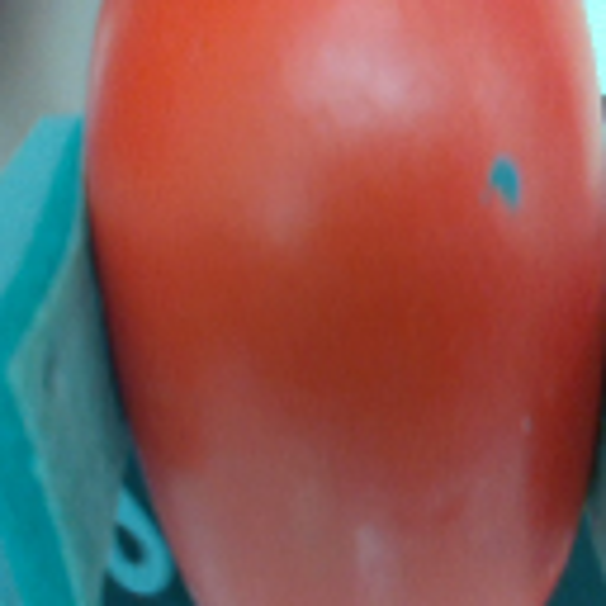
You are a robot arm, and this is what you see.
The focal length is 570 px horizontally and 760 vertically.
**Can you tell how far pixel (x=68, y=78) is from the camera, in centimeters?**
20.8 cm

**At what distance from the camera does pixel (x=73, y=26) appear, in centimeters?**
20.3 cm

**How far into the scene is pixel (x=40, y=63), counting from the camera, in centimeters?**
20.6 cm

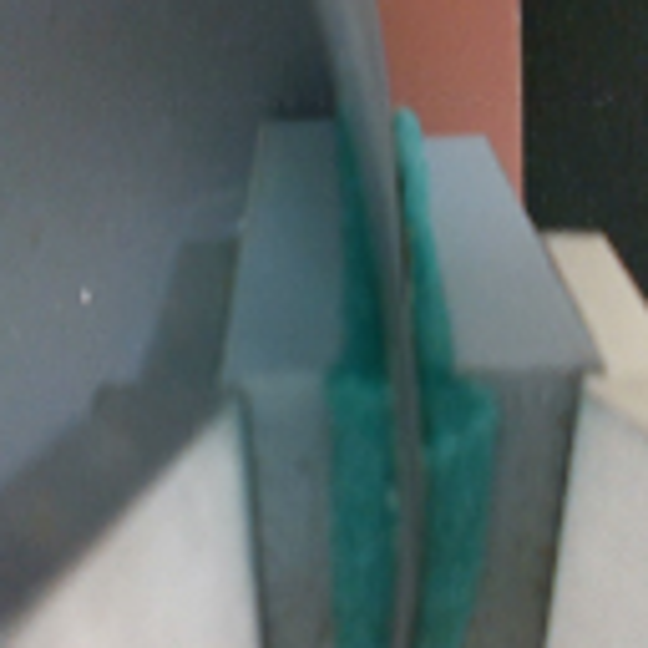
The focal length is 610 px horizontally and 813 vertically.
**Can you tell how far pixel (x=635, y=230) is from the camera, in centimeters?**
15.0 cm

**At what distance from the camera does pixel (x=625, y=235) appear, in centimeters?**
15.1 cm

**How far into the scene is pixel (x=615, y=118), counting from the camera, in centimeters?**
14.1 cm

